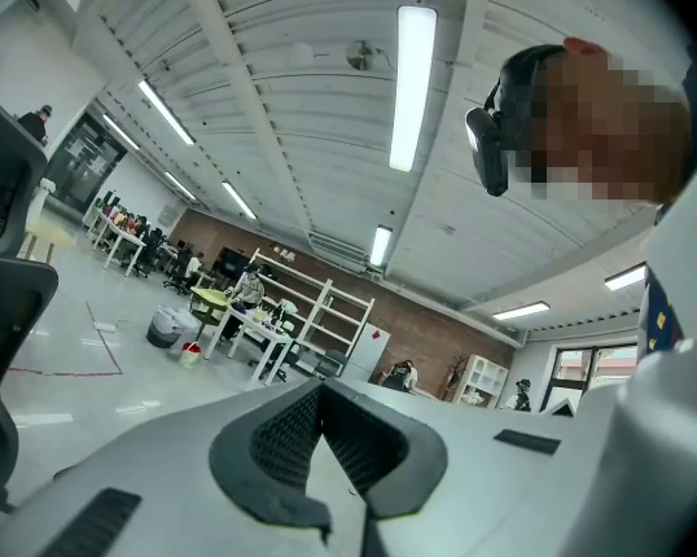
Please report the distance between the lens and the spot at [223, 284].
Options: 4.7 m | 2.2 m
4.7 m
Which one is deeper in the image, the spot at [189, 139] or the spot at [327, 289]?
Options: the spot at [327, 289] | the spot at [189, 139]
the spot at [327, 289]
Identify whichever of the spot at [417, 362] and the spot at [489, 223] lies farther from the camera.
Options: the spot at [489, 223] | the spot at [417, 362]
the spot at [417, 362]
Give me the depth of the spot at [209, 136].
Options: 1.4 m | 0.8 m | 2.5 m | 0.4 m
2.5 m
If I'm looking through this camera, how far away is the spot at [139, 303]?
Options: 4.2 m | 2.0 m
2.0 m
